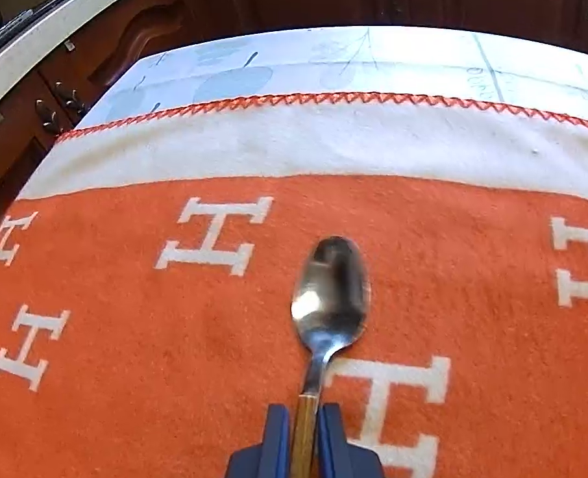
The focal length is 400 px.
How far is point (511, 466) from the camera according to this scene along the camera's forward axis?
0.314ft

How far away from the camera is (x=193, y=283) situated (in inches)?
6.56

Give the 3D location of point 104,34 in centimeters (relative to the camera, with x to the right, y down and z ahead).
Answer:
(-24.2, -27.8, 42.7)

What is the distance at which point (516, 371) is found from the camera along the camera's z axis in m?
0.115

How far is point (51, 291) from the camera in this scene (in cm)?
18.6

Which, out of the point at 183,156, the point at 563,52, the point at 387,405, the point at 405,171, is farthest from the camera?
the point at 563,52

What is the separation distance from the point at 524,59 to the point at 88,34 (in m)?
0.463

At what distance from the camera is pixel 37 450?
0.130m

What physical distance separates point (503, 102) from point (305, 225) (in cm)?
15.3

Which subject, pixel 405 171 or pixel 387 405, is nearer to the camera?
pixel 387 405

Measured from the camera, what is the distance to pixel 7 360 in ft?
0.540

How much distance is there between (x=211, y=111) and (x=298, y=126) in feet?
0.230

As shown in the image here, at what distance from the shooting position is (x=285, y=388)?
129mm

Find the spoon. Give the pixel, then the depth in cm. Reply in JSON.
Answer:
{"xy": [330, 288], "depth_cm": 14.5}

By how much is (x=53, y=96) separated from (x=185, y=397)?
1.323 feet

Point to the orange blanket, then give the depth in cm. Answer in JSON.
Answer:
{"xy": [171, 385], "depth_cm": 13.8}

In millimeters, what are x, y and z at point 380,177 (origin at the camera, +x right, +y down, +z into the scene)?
(40, -30, 182)

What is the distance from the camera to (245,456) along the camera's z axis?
8.8 cm

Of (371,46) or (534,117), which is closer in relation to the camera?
(534,117)
